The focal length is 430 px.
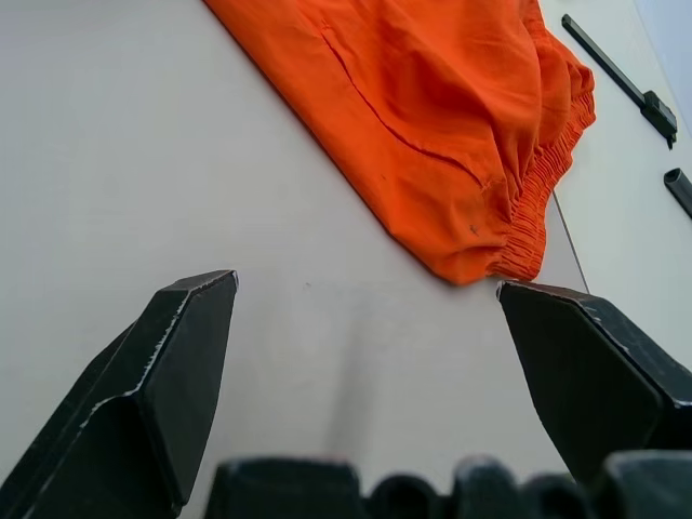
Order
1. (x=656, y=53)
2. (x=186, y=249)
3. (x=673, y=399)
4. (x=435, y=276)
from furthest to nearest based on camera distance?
1. (x=656, y=53)
2. (x=435, y=276)
3. (x=186, y=249)
4. (x=673, y=399)

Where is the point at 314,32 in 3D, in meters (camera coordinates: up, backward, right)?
(0.109, -0.208, -0.013)

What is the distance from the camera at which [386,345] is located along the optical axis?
0.184 m

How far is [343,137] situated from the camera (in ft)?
0.683

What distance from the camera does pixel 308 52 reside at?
0.208 m

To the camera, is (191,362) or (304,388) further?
(304,388)

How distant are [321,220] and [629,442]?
14.8cm

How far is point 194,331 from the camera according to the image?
2.81 inches

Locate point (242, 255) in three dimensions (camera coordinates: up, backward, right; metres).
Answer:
(0.000, -0.164, -0.037)

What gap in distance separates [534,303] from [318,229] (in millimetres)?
116

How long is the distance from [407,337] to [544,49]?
0.745 ft

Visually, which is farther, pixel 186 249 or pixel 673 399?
pixel 186 249

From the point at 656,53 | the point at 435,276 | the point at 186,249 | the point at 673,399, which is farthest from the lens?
the point at 656,53

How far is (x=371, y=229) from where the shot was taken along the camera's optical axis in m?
0.206

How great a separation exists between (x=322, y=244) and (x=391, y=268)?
3.7 cm

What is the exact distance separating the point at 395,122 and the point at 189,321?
0.180m

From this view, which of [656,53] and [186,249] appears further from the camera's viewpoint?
[656,53]

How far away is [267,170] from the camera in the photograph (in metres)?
0.189

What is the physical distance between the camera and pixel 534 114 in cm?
24.3

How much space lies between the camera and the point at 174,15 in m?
0.194

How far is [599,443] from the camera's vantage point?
2.62 inches

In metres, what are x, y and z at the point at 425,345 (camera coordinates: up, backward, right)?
(-0.040, -0.195, 0.039)

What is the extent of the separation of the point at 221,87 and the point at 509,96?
15.7cm
